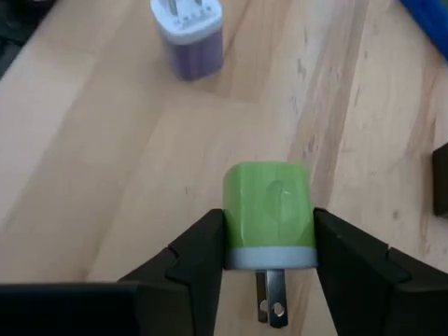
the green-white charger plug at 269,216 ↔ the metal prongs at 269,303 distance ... 2.5 centimetres.
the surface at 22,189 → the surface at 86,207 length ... 3.2 centimetres.
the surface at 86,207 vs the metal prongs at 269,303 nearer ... The metal prongs at 269,303.
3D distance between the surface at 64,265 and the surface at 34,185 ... 4.2 centimetres.
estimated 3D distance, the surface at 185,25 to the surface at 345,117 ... 9.2 centimetres.
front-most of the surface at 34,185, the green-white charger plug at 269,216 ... The green-white charger plug at 269,216.
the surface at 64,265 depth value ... 13.3 centimetres.
